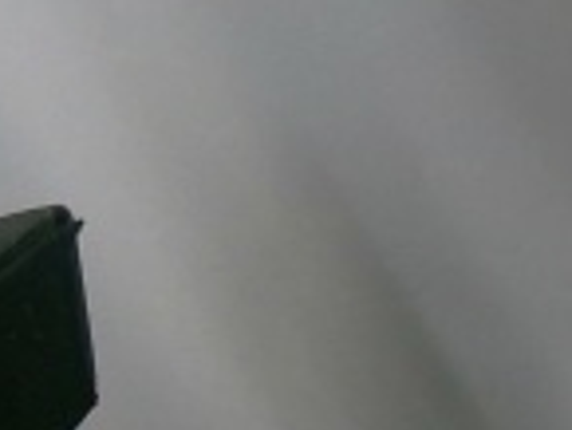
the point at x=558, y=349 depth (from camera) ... 16 cm
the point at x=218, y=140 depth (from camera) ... 17 cm
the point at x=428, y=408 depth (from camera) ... 16 cm
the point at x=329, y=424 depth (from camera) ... 16 cm
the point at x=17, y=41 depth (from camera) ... 17 cm
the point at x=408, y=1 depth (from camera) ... 16 cm
